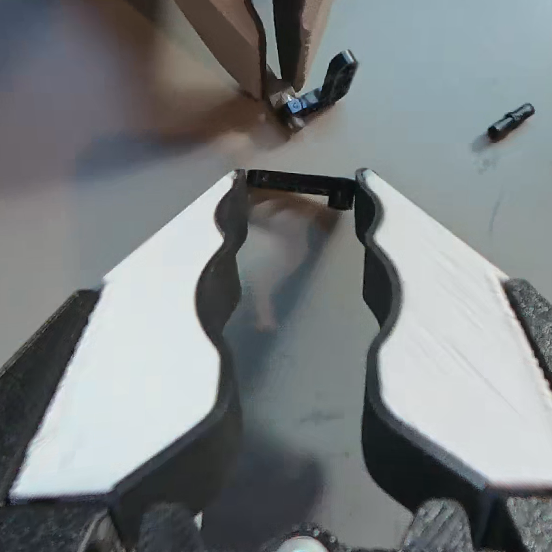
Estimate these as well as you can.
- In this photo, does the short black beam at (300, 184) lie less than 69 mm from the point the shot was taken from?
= No.
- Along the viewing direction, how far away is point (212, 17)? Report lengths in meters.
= 0.123
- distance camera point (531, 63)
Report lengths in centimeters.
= 16.7
